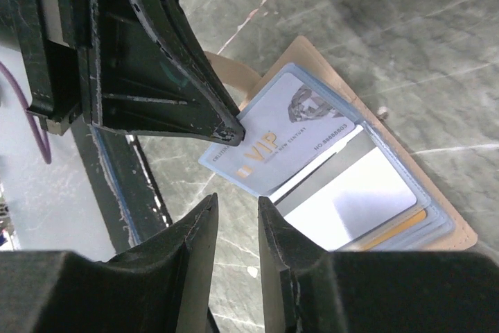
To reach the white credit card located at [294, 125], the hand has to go right.
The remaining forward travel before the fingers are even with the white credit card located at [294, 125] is 2 inches.
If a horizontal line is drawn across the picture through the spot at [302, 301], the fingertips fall above it.
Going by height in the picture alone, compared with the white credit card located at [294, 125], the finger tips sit lower.
